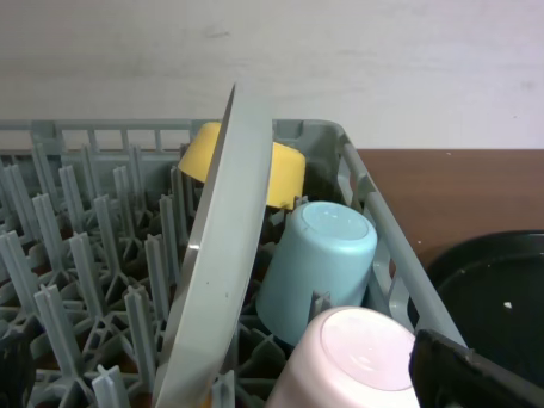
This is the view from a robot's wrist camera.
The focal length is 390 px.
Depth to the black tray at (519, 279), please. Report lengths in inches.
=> 13.8
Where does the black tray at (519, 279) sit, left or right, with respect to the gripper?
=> right
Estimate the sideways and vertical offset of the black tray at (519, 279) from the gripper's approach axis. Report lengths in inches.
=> right: 10.6, then down: 5.3
